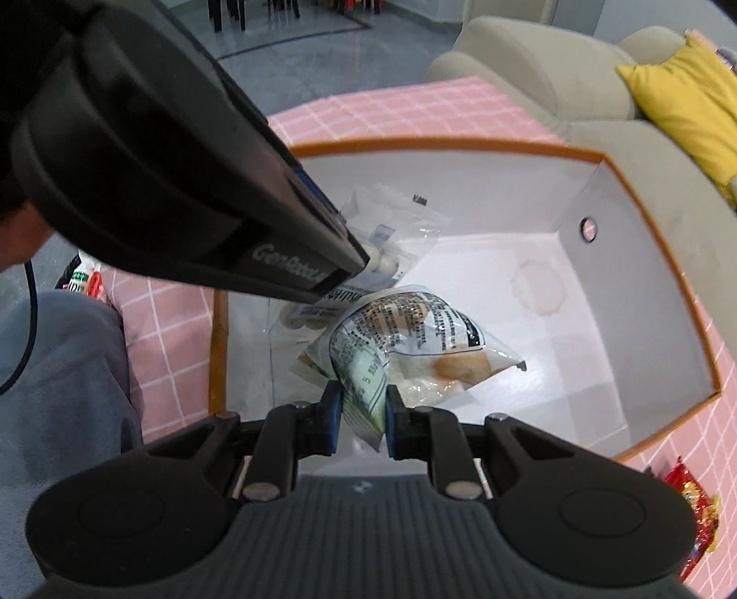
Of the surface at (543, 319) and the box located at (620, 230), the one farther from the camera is the surface at (543, 319).
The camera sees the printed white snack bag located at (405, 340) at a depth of 147 millimetres.
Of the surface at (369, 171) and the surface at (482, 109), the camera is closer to the surface at (369, 171).
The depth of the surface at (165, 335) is 259 millimetres.
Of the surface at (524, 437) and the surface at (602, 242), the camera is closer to the surface at (524, 437).
